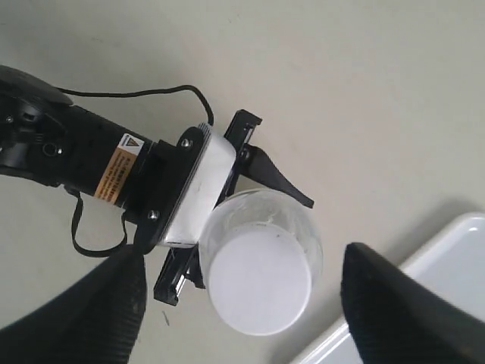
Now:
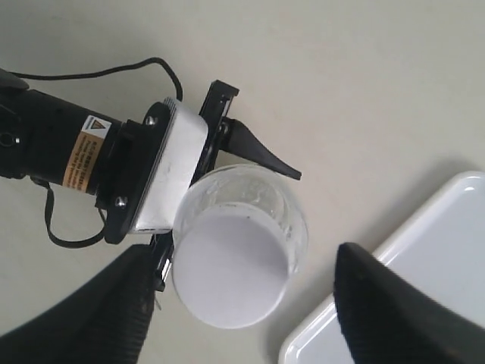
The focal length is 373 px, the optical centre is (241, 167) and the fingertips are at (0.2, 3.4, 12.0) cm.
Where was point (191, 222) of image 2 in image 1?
[220, 238]
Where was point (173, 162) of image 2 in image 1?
[203, 182]
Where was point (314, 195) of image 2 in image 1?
[326, 222]
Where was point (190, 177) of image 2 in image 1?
[217, 197]
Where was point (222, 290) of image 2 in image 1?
[252, 296]
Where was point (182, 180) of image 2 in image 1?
[209, 200]
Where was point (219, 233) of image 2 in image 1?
[251, 247]
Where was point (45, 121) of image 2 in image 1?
[87, 136]
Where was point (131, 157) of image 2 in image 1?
[164, 174]
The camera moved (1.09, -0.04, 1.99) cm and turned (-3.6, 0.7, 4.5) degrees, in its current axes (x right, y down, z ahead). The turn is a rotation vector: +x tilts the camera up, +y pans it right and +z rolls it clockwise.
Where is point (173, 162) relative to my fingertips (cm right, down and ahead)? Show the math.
In image 1: (203, 182)
Lens distortion: small
Corrected for the turn = (203, 182) rotated by (3.6, -0.7, -4.5) degrees = (199, 162)
Disparity in x = 199 − 173 = 26 px
Pixels from centre = 199 − 241 = -42 px
Depth = (focal length × move right − pixels from centre × move ahead) ÷ disparity = (373 × 1.09 − (-42) × 1.99) ÷ 26 = (406.57 − (-83.58)) ÷ 26 = 490.15 ÷ 26 = 18.9 cm
Right of the camera = (x − centre x) × depth ÷ focal length = (173 − 241) × 18.9 ÷ 373 = -3.4 cm
Down from the camera = (y − centre y) × depth ÷ focal length = (162 − 167) × 18.9 ÷ 373 = -0.3 cm
From the fingertips = (right, down, depth) − fingertips = (-3.4, -0.3, 18.9) − (0.2, 3.4, 12.0) = (-3.6, -3.7, 6.9) cm
Would closing now pinch that exact spot? no
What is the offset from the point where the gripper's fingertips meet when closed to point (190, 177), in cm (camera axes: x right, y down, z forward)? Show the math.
In image 1: (217, 197)
Lens distortion: small
Corrected for the turn = (217, 197) rotated by (3.6, -0.7, -4.5) degrees = (214, 176)
Disparity in x = 214 − 190 = 24 px
Pixels from centre = 214 − 241 = -27 px
Depth = (focal length × move right − pixels from centre × move ahead) ÷ disparity = (373 × 1.09 − (-27) × 1.99) ÷ 24 = (406.57 − (-53.73)) ÷ 24 = 460.3 ÷ 24 = 19.2 cm
Right of the camera = (x − centre x) × depth ÷ focal length = (190 − 241) × 19.2 ÷ 373 = -2.6 cm
Down from the camera = (y − centre y) × depth ÷ focal length = (177 − 167) × 19.2 ÷ 373 = 0.5 cm
From the fingertips = (right, down, depth) − fingertips = (-2.6, 0.5, 19.2) − (0.2, 3.4, 12.0) = (-2.8, -2.9, 7.2) cm
Would closing now pinch that exact spot? no
